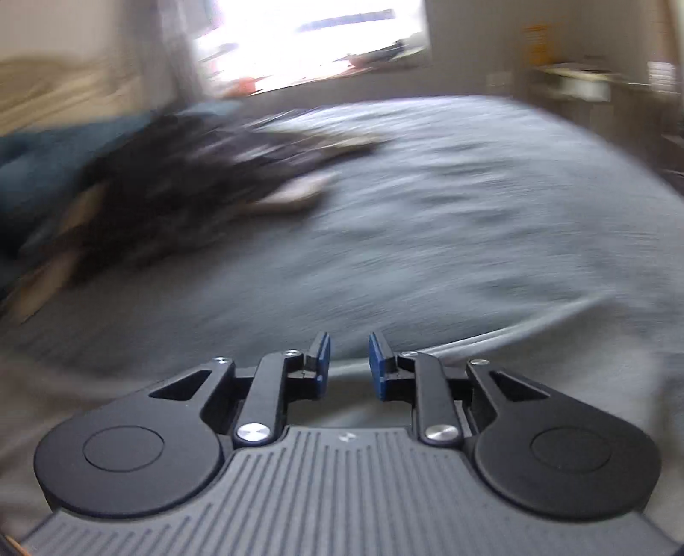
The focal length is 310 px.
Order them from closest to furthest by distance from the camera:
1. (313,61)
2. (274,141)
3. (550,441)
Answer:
(550,441), (274,141), (313,61)

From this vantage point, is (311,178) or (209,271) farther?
(311,178)

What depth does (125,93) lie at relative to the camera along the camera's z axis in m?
1.352

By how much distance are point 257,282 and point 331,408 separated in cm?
17.6

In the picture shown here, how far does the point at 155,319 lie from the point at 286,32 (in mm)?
2741

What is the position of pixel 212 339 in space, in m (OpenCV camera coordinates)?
(-0.118, 0.066, 0.259)

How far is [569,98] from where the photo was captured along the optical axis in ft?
4.054

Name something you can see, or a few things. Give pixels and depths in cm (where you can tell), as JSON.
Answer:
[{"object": "bright window", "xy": [308, 38]}, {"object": "pale grey garment", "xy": [534, 364], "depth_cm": 18.8}, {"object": "bed", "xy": [491, 205], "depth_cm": 38.0}]

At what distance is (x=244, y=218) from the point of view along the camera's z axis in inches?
17.95

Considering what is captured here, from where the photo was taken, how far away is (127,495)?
0.033 m

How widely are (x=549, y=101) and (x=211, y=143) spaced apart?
189.7 centimetres

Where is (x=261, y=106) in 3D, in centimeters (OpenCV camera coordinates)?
(-60.6, -114.0, 204.3)

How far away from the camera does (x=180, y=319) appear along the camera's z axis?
0.289 metres

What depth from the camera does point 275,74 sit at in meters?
2.158

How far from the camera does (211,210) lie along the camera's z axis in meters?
0.445

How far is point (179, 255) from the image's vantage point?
0.405 meters

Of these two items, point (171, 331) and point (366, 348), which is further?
point (171, 331)

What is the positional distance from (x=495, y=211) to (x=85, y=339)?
1.745ft
